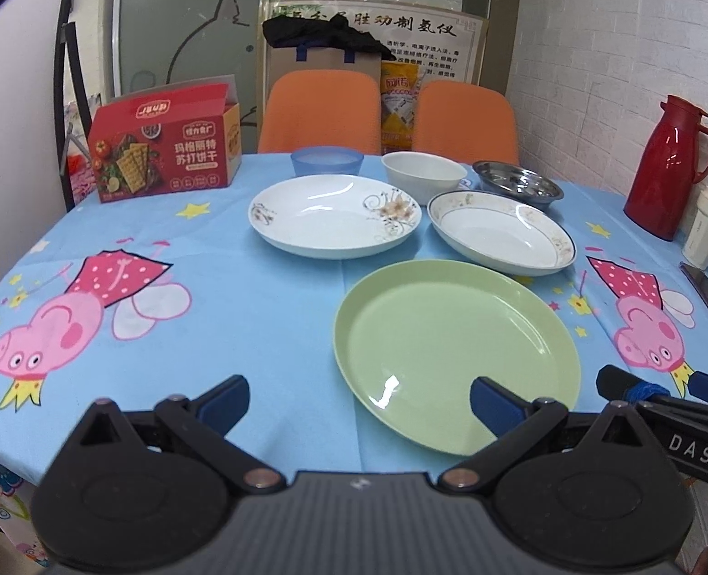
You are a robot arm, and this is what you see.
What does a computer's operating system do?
It manages the computer's hardware and lets other programs run on it.

How far away does the gold-rimmed plate at (501, 232) sit from the point where this was shot in mm?
I'd say 382 millimetres.

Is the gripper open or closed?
Open, with its jaws apart.

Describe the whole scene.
A black gripper reaches toward a table covered with a cartoon-patterned cloth, where several plates and bowls are grouped together. A food box stands at the back left and a jug at the right. Two chairs are behind the table, with a sign in Chinese against the back wall.

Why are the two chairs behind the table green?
They aren't green; they're orange.

